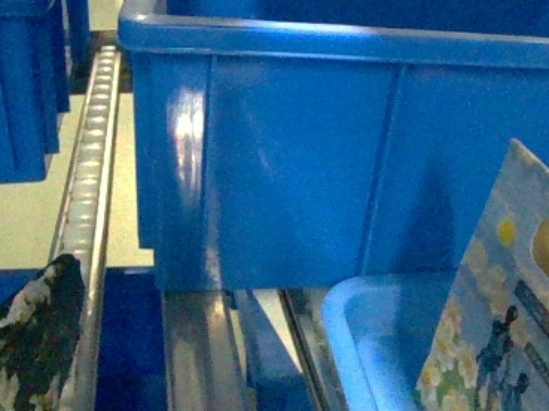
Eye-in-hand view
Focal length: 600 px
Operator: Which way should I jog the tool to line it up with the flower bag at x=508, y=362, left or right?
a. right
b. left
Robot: a. right
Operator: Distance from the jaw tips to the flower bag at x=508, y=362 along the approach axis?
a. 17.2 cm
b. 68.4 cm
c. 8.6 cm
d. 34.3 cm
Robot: c. 8.6 cm
